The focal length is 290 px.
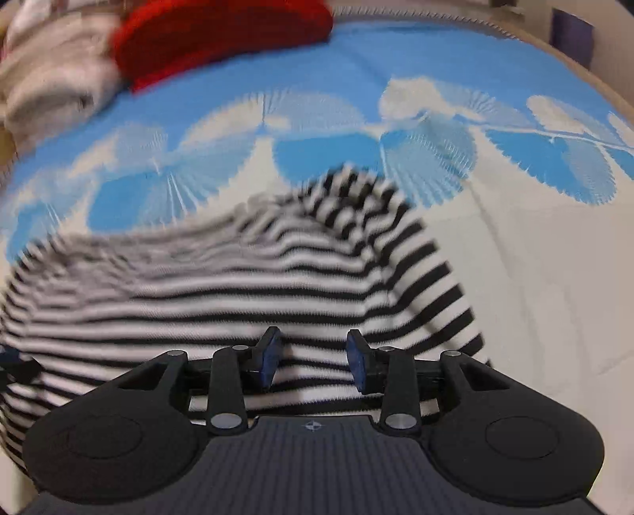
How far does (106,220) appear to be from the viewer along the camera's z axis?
316mm

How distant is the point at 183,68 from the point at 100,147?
12.78 inches

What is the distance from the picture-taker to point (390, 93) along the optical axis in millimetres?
408

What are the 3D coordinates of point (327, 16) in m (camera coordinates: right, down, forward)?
(0.032, -0.622, 0.547)

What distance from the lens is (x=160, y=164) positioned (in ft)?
1.204

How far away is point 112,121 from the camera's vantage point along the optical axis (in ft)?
1.736

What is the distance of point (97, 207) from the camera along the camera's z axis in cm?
33.6

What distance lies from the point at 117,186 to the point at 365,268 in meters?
0.384

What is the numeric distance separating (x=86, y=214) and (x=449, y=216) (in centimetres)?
46.3

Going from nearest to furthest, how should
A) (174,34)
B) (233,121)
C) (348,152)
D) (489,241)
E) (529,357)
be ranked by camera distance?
1. (529,357)
2. (489,241)
3. (348,152)
4. (233,121)
5. (174,34)

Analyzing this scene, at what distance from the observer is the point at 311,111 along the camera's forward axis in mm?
392

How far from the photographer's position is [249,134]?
37.5 cm

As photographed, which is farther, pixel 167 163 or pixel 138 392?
pixel 167 163

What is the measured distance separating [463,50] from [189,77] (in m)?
0.713

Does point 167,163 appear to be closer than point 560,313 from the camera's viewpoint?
No

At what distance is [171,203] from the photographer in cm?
31.3

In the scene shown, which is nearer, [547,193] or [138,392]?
[138,392]

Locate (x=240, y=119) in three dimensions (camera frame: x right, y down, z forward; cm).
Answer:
(-11.5, -22.5, 40.7)

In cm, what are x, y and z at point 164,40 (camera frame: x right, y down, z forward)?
(-37.0, -55.3, 50.1)

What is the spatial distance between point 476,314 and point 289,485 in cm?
20.3

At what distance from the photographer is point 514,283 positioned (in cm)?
20.9

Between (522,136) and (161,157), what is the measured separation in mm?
534

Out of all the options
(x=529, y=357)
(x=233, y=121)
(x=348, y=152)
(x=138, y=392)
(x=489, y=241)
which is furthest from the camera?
(x=233, y=121)
